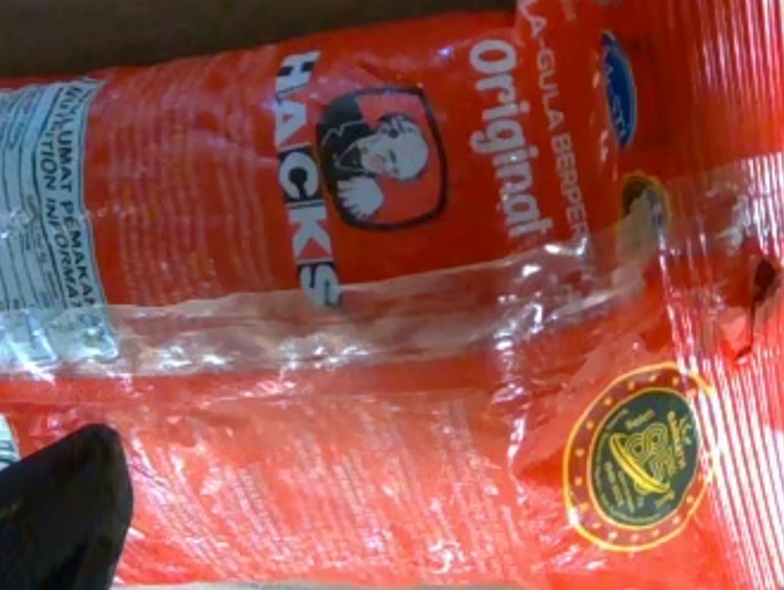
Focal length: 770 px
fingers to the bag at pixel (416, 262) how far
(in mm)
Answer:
27 millimetres
